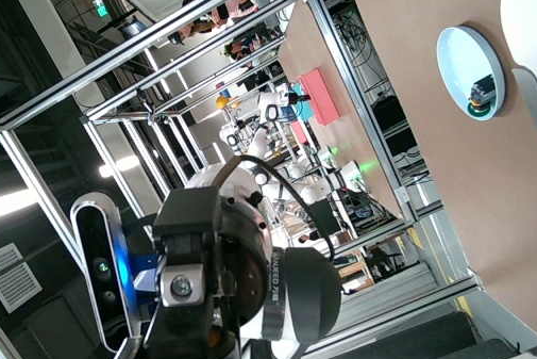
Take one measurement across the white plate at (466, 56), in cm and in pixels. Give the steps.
Actual size ≈ 17.3 cm
Edge pixels: (453, 28), (491, 117)
Size in the image = sqrt((491 - 453)^2 + (117 - 28)^2) = 97 px
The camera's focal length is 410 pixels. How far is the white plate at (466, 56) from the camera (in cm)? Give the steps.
Depth = focal length * actual size / size in the image = 410 * 17.3 / 97 = 73.1 cm
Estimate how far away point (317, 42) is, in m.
1.985
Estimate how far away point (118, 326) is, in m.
0.220
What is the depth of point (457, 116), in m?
0.903
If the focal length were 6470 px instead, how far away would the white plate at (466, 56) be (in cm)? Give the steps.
Depth = focal length * actual size / size in the image = 6470 * 17.3 / 97 = 1153.9 cm
